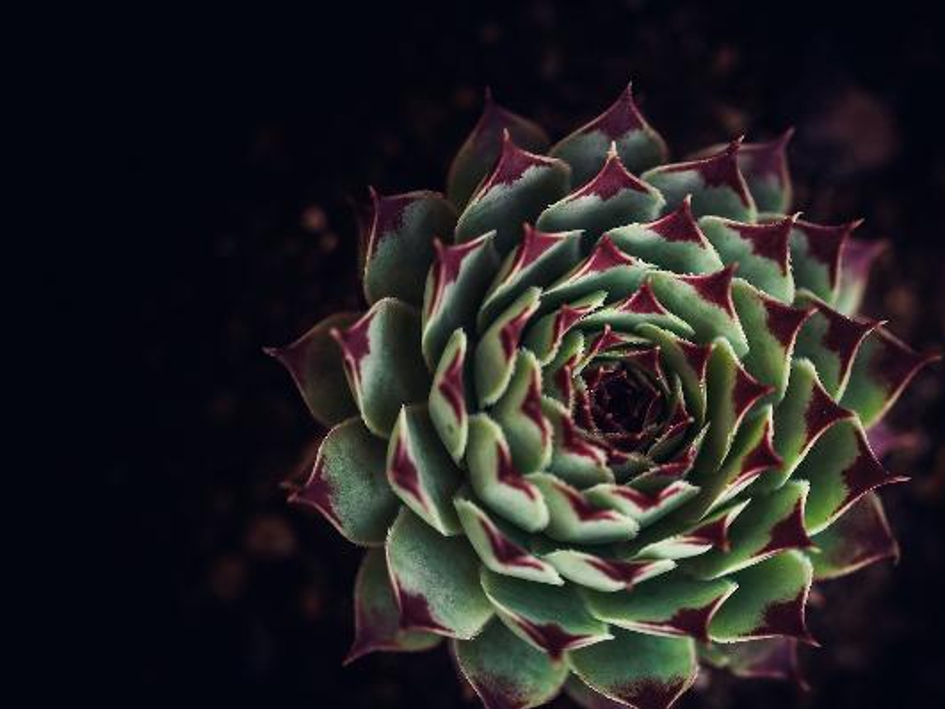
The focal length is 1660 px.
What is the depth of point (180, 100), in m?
0.269
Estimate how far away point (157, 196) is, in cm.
26.9
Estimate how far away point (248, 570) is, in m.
0.275
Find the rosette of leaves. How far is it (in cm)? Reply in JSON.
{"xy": [602, 414], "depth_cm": 20.8}
